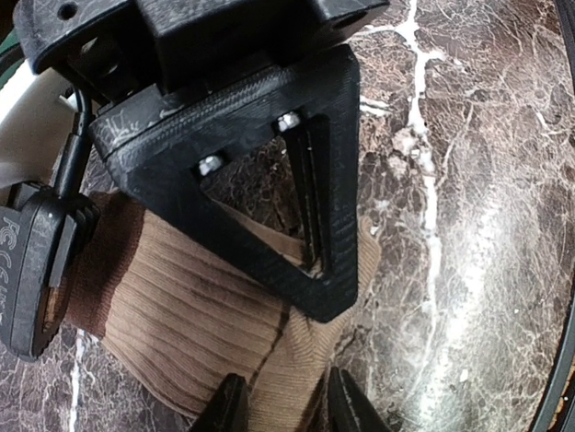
distance camera pixel (247, 77)
[centimetres]
Answer: 6.5 centimetres
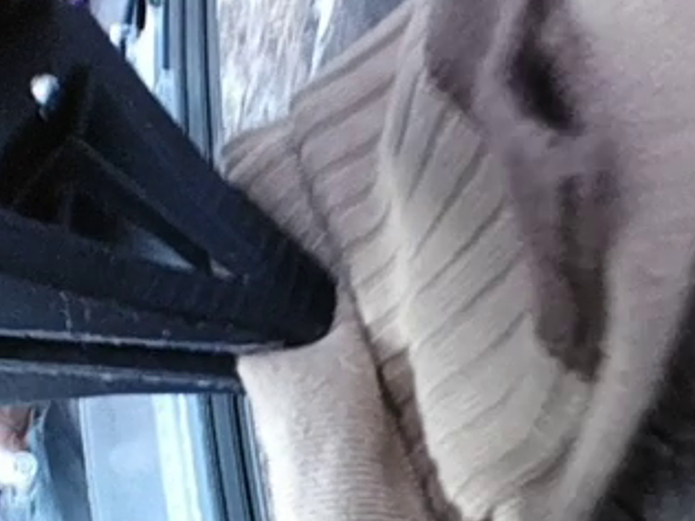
distance camera pixel (311, 372)
[centimetres]
Answer: 12.8 centimetres
